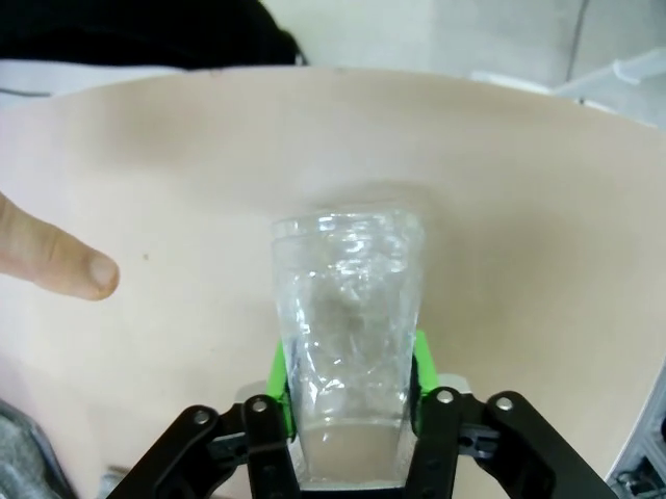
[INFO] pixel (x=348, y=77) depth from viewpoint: 15 cm.
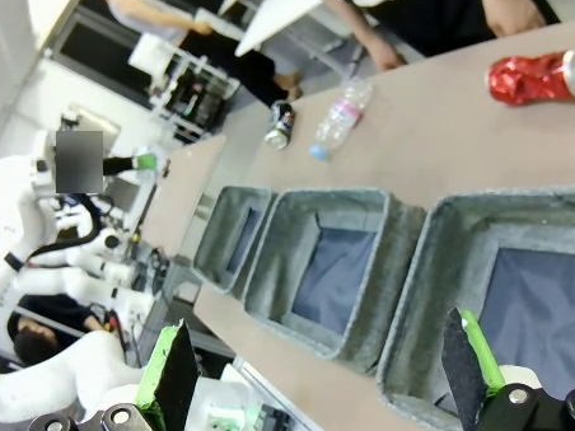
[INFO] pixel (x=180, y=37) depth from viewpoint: 336 cm.
